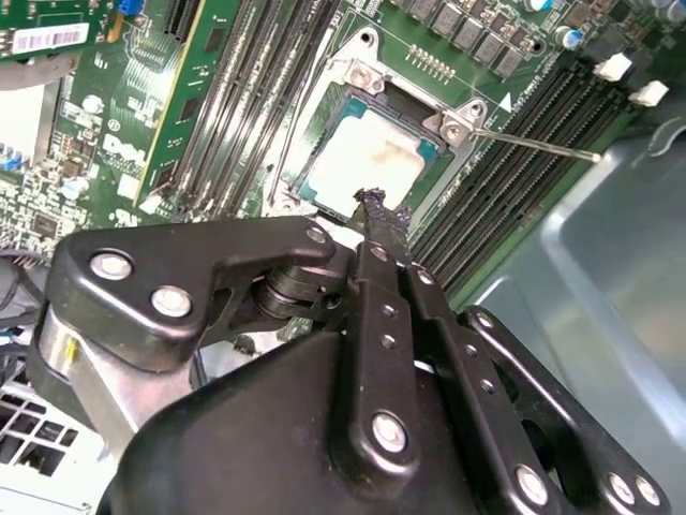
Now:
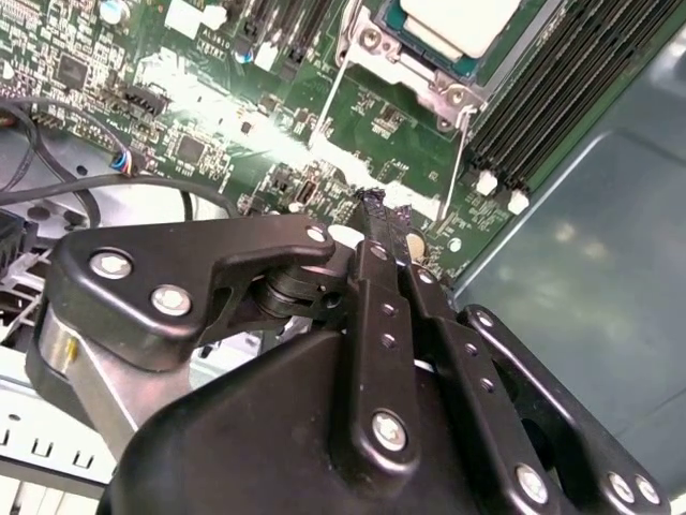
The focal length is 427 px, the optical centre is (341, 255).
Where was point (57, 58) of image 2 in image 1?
[32, 216]
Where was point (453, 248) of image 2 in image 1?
hidden
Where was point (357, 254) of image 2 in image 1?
on the gripper
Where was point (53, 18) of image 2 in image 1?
[27, 189]
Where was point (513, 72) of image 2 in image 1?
[419, 227]
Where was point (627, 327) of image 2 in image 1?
hidden
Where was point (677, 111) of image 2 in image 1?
[550, 279]
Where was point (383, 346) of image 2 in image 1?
on the gripper
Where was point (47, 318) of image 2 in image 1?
on the gripper
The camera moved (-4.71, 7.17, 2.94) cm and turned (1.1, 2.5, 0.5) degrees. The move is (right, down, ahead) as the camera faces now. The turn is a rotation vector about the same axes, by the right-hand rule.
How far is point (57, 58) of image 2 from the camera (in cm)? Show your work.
Same point in image 1: (32, 216)
Lens distortion: small
With the camera's turn undone = (32, 216) rotated by (-1.1, -2.5, -0.5) degrees = (3, 226)
Parallax in y = 226 - 58 = 168 px
Pixels from centre = 226 - 255 = -29 px
Depth = (focal length × move down - pixels from centre × move ahead) / parallax = (427 × 7.17 - (-29) × 2.94) / 168 = (3061.59 - (-85.26)) / 168 = 3146.85 / 168 = 18.7 cm
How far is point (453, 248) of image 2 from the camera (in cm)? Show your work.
Same point in image 1: hidden, so can't triangulate
Depth ≈ 23.9 cm
